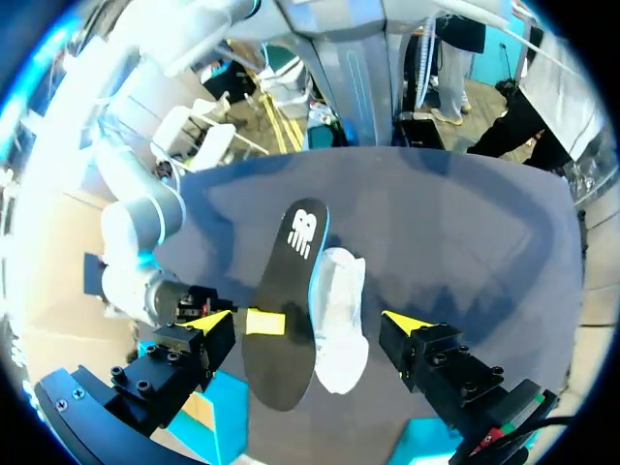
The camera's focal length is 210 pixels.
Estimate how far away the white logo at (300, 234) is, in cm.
25.3
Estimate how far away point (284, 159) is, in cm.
55.0
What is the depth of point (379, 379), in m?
0.332
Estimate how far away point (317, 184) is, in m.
0.494
